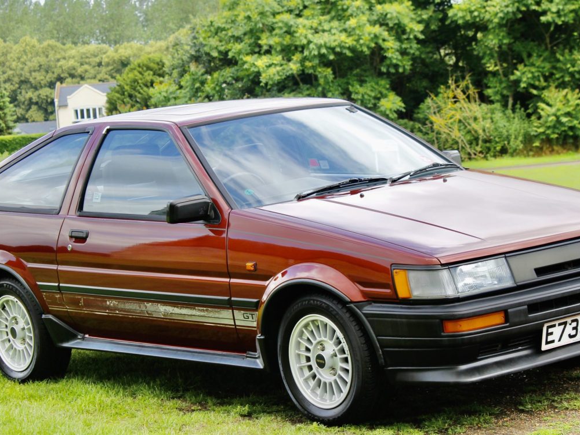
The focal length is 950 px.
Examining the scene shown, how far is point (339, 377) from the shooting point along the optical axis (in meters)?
4.47

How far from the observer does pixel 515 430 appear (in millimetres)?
4273

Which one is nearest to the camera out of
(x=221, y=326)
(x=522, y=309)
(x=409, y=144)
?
(x=522, y=309)

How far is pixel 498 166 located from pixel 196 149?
25.5m

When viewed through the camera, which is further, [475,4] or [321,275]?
[475,4]

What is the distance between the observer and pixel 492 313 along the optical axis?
13.4 feet

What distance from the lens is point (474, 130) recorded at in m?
35.1

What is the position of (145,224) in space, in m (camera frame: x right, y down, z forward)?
(-0.79, 0.04, 5.25)

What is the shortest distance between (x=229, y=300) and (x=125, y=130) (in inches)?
56.3

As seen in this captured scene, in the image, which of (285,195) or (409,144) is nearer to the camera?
(285,195)

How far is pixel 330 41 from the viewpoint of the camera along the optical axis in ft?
119

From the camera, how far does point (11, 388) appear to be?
589 centimetres

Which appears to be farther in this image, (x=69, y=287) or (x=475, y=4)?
(x=475, y=4)

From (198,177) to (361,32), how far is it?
3217 centimetres

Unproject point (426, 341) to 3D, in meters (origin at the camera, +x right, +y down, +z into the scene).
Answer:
(0.59, 0.53, 4.09)

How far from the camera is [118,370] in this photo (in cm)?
640

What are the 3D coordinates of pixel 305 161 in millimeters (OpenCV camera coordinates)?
(86, -312, 5309)

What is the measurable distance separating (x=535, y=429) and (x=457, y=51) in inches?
1449

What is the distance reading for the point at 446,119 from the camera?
118 feet

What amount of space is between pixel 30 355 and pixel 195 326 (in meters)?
1.57

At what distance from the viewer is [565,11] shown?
111ft

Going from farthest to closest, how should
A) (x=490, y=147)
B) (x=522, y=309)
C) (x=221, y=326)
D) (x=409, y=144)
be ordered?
(x=490, y=147), (x=409, y=144), (x=221, y=326), (x=522, y=309)

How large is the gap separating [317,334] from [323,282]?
1.03 feet
